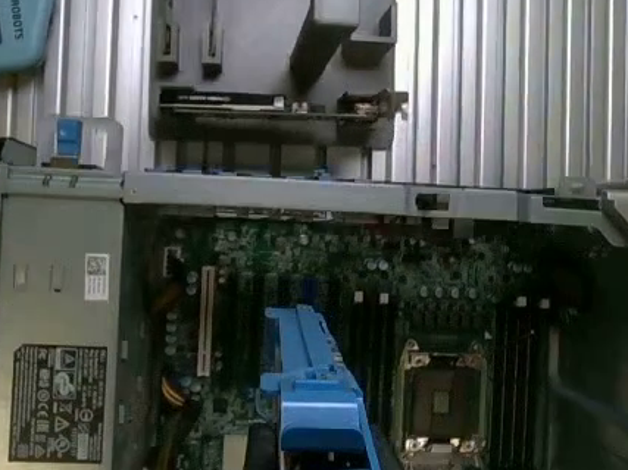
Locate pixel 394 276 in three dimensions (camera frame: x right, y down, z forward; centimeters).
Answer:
(6.6, 3.4, 48.6)

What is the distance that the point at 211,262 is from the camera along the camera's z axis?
0.462 meters

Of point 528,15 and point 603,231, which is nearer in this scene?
point 603,231

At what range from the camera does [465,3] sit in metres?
0.514

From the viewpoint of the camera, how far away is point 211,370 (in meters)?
0.456

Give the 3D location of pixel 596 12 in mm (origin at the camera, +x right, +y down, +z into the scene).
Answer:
(254, -202, 533)

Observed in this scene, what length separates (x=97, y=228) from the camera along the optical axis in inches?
12.16

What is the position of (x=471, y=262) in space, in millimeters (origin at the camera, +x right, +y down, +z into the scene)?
(131, 22, 495)

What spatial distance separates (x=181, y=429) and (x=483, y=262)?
277 mm

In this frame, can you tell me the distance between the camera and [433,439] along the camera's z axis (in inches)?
19.30

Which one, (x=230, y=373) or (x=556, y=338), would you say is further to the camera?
(x=556, y=338)

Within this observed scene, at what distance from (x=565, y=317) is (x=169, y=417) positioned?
0.321 m

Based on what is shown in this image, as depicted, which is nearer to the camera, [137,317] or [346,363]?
[137,317]

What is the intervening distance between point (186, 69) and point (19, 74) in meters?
0.139

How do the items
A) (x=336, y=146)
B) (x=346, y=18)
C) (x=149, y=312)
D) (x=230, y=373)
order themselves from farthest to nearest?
1. (x=336, y=146)
2. (x=230, y=373)
3. (x=149, y=312)
4. (x=346, y=18)

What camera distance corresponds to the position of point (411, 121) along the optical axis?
0.508m

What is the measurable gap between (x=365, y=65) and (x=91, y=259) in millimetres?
293

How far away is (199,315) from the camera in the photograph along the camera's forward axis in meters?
0.458

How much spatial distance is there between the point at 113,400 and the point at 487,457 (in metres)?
0.327

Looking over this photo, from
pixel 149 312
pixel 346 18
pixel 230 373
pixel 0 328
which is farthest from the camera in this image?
pixel 230 373

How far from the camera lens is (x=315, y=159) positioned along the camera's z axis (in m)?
0.494

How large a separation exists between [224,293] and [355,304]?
4.22 inches

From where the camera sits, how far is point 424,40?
50.9 centimetres
